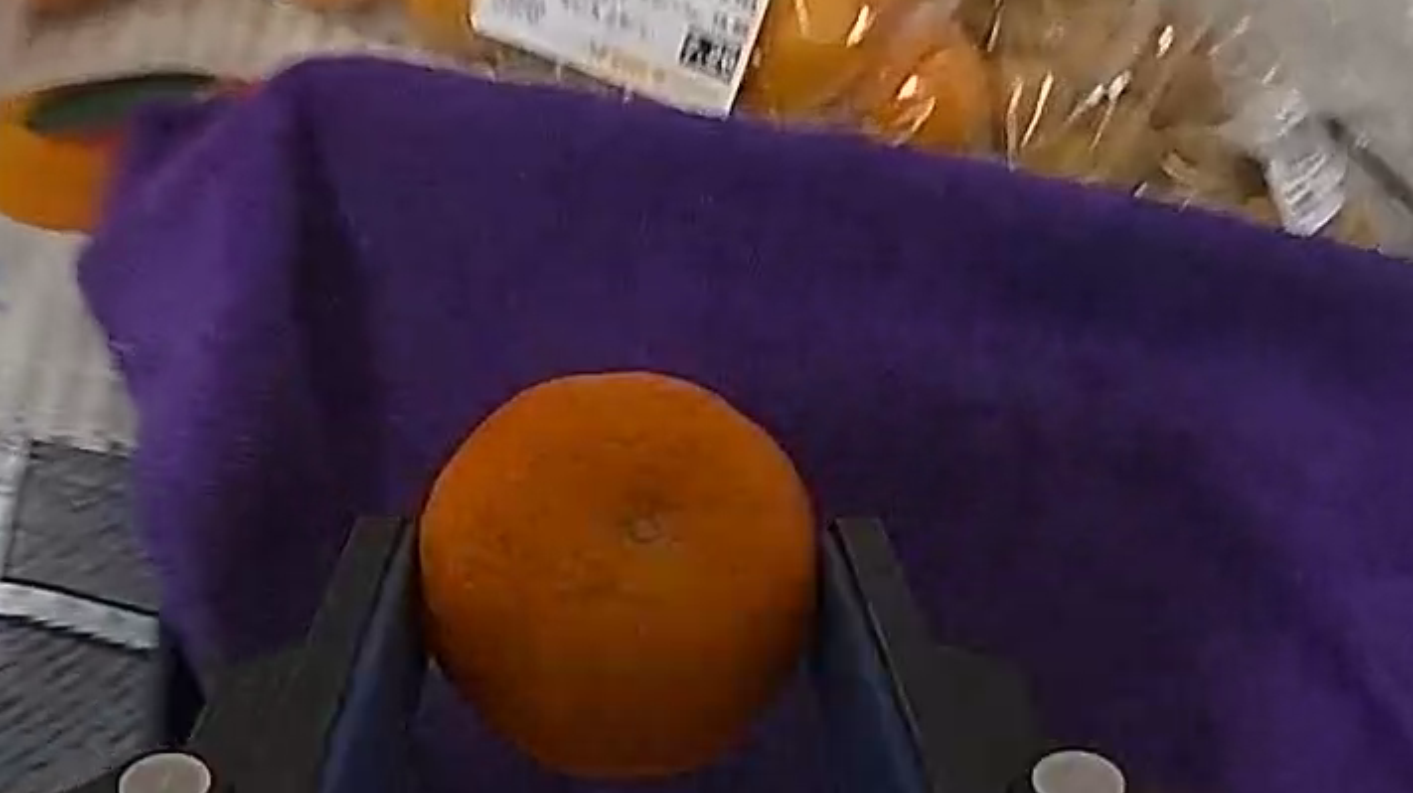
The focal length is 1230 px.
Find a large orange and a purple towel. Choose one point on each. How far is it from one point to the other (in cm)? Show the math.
Large orange: at (619, 533), depth: about 10.9 cm
Purple towel: at (1304, 525), depth: about 22.6 cm
Difference across the image: about 15.0 cm
Depth difference = 22.6 - 10.9 = 11.7 cm
Distance = sqrt(difference across the image^2 + depth difference^2) = sqrt(15.0^2 + 11.7^2) = 19.0 cm
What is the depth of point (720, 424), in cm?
11.7
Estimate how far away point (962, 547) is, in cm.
20.3
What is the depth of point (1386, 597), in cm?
21.9
